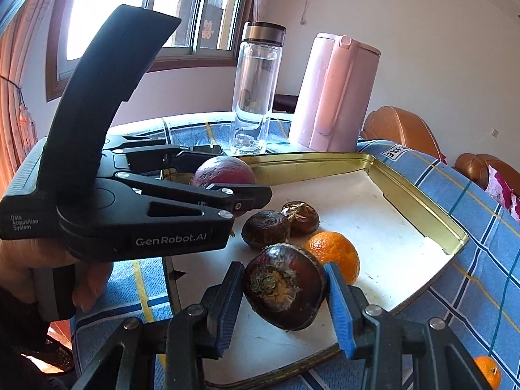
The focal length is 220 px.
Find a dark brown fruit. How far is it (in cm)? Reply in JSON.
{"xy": [284, 280], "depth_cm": 9.8}
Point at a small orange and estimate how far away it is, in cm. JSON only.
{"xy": [326, 245], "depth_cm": 15.5}
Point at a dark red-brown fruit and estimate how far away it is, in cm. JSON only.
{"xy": [302, 216], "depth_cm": 20.4}
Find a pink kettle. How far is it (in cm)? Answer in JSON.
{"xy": [340, 72], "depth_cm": 25.4}
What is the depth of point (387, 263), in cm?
20.2
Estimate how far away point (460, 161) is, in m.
1.846
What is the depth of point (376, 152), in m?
0.403
